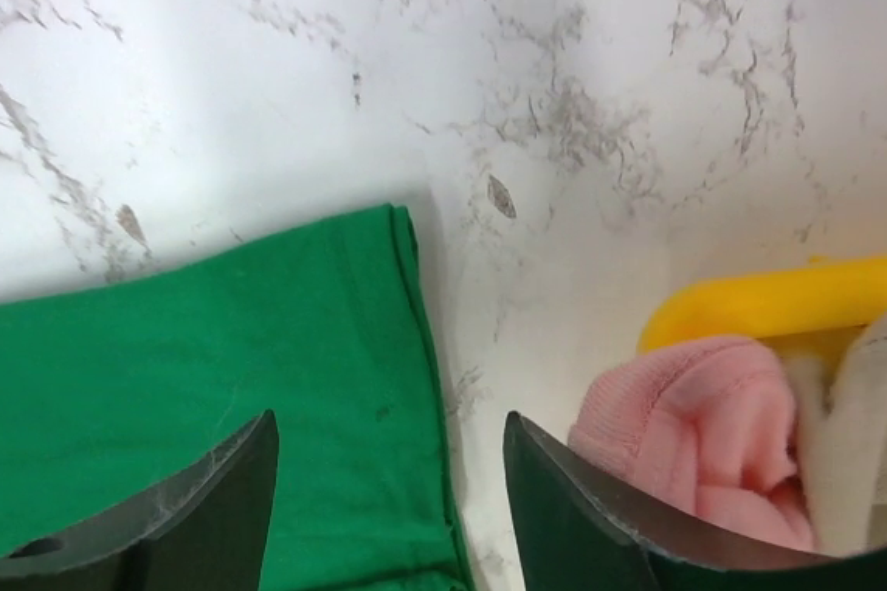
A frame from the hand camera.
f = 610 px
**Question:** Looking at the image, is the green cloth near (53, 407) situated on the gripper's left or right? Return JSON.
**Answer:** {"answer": "left"}

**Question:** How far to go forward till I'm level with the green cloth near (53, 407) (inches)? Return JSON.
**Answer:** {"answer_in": 2.1}

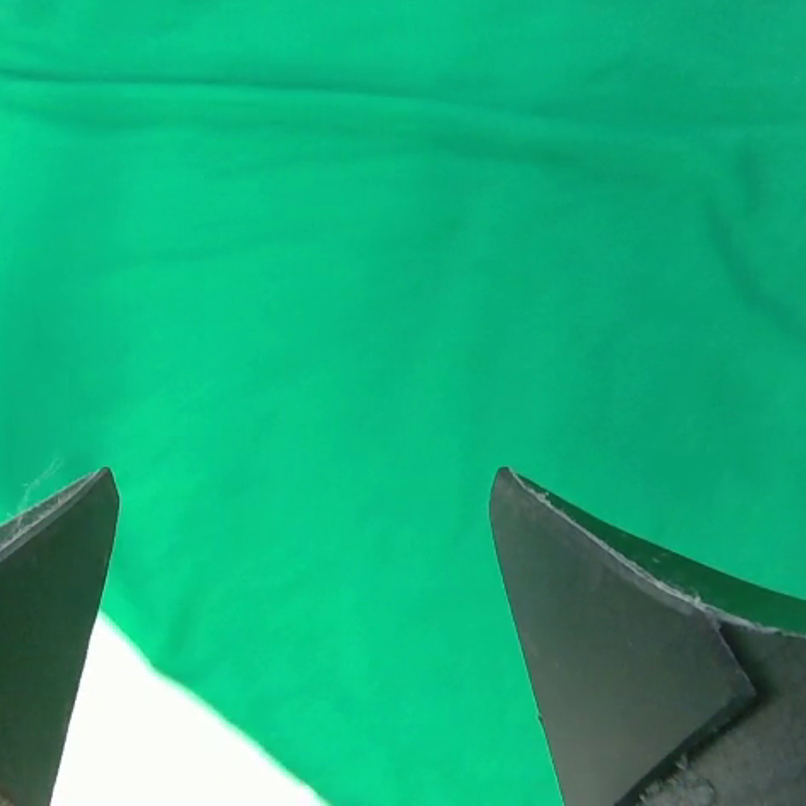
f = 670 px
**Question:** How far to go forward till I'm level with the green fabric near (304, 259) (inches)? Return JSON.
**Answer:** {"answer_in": 7.2}

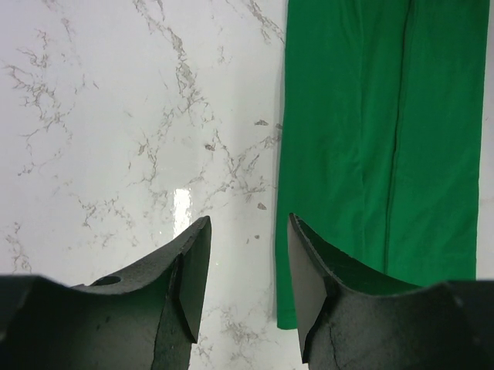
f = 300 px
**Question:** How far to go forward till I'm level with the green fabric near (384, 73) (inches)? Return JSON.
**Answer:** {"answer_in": 8.9}

